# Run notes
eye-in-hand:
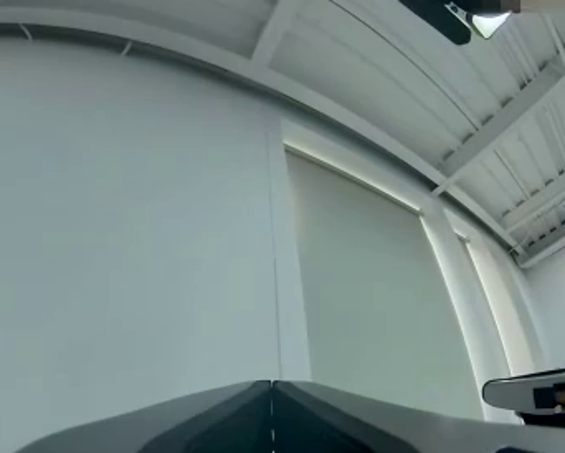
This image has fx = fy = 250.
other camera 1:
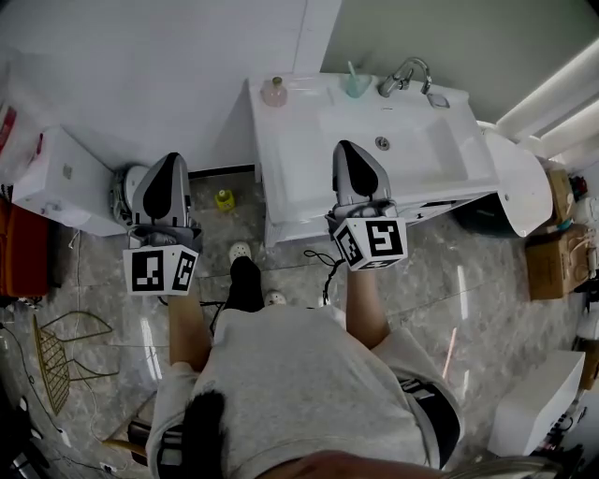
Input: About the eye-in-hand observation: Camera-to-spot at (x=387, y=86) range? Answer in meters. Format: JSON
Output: {"answer_m": 1.66}
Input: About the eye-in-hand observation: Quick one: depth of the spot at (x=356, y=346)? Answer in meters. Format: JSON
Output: {"answer_m": 0.95}
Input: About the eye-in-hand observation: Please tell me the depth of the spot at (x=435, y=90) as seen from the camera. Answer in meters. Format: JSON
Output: {"answer_m": 1.67}
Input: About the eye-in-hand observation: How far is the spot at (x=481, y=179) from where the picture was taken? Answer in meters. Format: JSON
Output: {"answer_m": 2.44}
